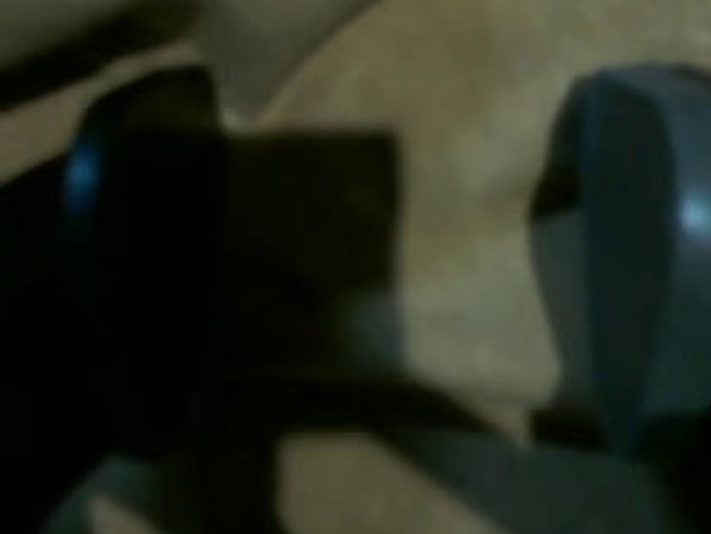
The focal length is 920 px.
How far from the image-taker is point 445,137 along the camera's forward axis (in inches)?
4.16

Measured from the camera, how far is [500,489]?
0.373 feet

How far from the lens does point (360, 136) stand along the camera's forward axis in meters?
0.105

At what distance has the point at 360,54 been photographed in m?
0.104

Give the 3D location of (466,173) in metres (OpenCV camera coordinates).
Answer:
(0.013, -0.011, 0.106)

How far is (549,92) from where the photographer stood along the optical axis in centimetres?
10.6

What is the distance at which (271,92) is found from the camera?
103mm

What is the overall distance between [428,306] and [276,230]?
2.0 centimetres

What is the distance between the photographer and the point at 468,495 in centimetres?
11.4

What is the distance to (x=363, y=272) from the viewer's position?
10.7cm

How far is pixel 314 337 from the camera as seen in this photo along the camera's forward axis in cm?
10.7

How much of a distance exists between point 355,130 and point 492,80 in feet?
0.056

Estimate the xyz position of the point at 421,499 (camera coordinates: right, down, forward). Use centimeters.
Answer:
(0.8, 2.8, 11.4)

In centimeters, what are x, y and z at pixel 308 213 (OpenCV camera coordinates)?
(-0.5, -0.6, 10.6)
